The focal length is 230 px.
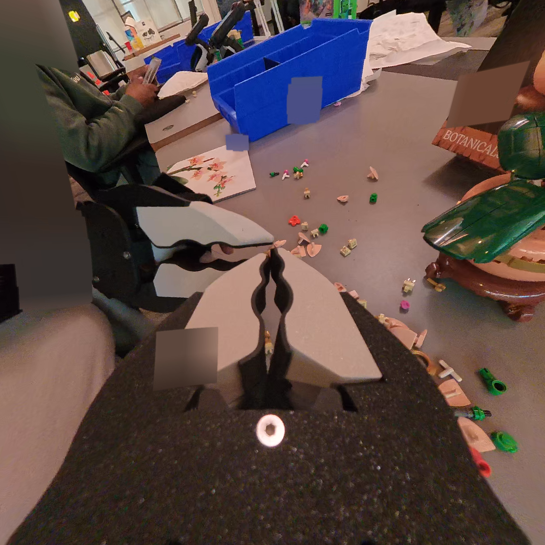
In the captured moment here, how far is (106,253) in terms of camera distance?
16.5 centimetres

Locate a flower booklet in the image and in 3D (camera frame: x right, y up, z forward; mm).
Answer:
(215, 171), at (-110, 195, 440)

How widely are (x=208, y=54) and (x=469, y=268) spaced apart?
1287mm

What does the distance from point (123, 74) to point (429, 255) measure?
2288 mm

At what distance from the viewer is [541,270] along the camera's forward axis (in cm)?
13.4

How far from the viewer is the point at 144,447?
4.6cm

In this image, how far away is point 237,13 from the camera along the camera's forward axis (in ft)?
2.082

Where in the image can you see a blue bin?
(295,73)

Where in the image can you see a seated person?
(97, 123)

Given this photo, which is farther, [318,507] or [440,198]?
[440,198]

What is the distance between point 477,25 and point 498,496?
3.223 meters

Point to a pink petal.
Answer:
[280, 243]

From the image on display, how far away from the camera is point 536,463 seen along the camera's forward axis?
0.128m

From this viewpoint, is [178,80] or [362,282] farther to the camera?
[178,80]

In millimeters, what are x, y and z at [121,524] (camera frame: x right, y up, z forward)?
(-25, -42, 38)

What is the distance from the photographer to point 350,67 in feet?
1.470

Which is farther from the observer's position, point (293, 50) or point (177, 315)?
point (293, 50)

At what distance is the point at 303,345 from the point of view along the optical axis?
72 millimetres

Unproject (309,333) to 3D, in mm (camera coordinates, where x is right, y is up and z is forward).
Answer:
(12, -20, 76)

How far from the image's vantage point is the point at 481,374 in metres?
0.157

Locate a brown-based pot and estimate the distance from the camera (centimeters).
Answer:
(493, 285), 16.7 centimeters

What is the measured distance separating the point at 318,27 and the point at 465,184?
1.788 ft
